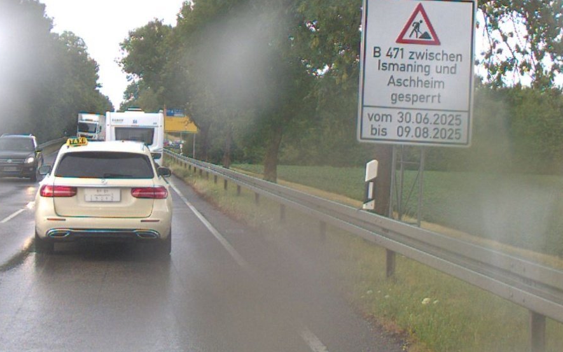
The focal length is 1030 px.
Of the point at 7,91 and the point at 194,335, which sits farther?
the point at 7,91

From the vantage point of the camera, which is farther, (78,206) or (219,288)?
(78,206)

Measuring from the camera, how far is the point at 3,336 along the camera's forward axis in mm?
7966

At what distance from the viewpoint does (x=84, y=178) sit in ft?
41.7

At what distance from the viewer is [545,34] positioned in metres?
22.8

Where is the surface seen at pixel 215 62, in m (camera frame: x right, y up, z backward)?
(-2.56, 4.23, -39.85)

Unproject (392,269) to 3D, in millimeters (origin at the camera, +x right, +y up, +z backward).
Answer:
(1168, -942, -11128)

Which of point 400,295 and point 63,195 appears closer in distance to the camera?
point 400,295

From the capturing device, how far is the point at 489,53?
2187cm

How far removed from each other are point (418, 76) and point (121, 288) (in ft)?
30.0

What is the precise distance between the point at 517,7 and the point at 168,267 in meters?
10.7

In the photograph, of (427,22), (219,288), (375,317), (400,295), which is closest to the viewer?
(375,317)

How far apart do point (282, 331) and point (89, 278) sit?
3.81 m

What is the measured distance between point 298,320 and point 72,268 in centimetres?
429

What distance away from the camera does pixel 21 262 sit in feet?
41.1

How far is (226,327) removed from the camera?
28.3ft

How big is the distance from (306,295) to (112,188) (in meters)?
3.50

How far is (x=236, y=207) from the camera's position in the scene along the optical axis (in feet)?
71.7

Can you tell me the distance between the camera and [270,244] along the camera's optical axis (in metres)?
15.5

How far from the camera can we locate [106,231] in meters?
12.7

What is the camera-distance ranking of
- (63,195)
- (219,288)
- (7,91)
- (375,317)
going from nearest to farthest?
(375,317)
(219,288)
(63,195)
(7,91)

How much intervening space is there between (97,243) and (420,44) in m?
7.85

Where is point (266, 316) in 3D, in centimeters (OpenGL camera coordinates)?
(-13, -117, -907)
